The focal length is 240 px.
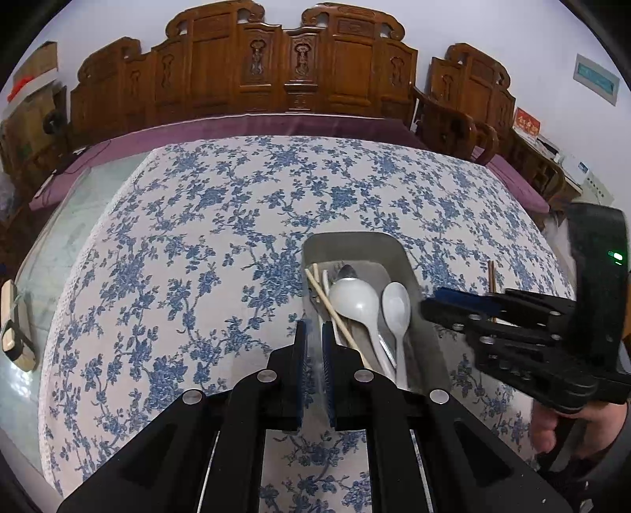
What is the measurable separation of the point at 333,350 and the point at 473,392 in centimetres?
25.4

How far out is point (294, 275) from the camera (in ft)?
0.994

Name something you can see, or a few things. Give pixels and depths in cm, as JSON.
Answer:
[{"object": "flowered tablecloth", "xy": [189, 245], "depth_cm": 31.6}, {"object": "smaller white spoon", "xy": [396, 306], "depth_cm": 27.0}, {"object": "pale chopstick", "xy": [333, 313], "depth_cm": 25.2}, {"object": "metal spoon", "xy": [347, 272], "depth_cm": 28.2}, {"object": "grey tray", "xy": [398, 252], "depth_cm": 28.7}]

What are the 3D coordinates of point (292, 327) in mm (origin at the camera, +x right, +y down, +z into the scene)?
(-26, 64, 260)

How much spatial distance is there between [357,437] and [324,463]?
1.67 inches

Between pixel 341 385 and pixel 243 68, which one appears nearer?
pixel 341 385

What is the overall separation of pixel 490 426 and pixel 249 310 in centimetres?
33.6

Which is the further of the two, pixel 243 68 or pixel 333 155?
pixel 243 68

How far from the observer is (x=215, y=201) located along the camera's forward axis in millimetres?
376

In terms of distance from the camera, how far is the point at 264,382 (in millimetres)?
76

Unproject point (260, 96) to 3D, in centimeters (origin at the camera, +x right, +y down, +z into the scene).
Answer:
(-26.9, -83.5, 94.2)

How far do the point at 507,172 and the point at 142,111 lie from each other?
78.22 inches

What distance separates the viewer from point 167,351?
0.736 feet

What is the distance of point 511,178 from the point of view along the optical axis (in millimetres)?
859

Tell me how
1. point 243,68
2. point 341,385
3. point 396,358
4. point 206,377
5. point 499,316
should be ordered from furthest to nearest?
point 243,68 > point 396,358 > point 206,377 > point 499,316 > point 341,385

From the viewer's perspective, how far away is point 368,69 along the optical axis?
887mm

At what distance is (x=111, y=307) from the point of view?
24.1 cm

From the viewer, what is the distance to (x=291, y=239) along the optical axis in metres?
0.339
